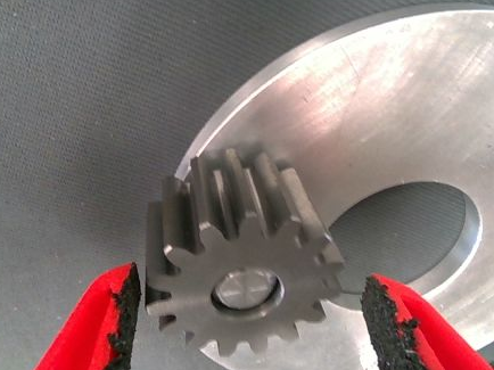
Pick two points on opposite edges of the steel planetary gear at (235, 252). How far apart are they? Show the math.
Physical span ≈ 3.8 cm
Opposite edges: (147, 252), (338, 252)
Span in the image = 338 - 147 = 191 px
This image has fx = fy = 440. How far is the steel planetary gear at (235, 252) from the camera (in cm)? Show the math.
Depth = focal length · physical span / span in the image = 440 · 3.8 / 191 = 8.8 cm
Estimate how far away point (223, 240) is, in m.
0.08
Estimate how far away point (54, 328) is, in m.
0.14
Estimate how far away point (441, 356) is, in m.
0.07
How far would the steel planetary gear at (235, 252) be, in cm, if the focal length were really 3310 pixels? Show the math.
Depth = focal length · physical span / span in the image = 3310 · 3.8 / 191 = 65.9 cm
